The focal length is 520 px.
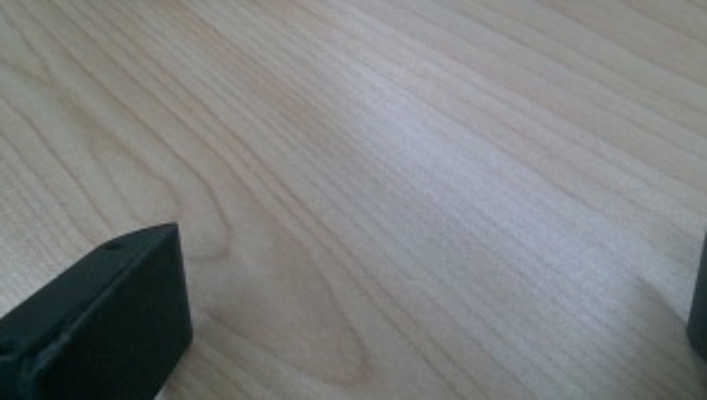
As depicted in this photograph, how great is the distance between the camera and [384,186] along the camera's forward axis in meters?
0.12

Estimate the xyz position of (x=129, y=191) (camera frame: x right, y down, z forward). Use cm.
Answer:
(-5.1, -0.2, 12.3)

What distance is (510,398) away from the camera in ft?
0.32

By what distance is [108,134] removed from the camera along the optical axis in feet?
0.43

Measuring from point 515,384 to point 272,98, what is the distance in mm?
87

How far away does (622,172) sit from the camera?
118 mm

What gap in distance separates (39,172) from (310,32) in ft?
0.25

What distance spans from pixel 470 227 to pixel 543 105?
0.129 feet

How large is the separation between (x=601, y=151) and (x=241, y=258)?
0.09 m

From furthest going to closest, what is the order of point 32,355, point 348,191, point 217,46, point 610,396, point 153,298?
point 217,46
point 348,191
point 610,396
point 153,298
point 32,355

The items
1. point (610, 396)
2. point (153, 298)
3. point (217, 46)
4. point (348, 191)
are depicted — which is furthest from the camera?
point (217, 46)

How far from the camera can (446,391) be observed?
0.325 ft

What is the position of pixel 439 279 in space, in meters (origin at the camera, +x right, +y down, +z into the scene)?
(0.018, 0.017, 0.109)

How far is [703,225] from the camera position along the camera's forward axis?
0.366ft

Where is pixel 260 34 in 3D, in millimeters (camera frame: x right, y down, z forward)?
(-25, -45, 142)

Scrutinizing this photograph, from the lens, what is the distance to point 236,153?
0.412 feet

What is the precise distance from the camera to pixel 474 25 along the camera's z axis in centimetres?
14.1

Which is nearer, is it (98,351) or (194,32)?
(98,351)

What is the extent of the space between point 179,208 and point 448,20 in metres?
0.09

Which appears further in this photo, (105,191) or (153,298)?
(105,191)

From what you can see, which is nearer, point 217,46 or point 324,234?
point 324,234

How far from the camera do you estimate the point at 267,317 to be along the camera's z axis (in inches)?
4.23

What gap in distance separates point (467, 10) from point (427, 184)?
2.24 inches
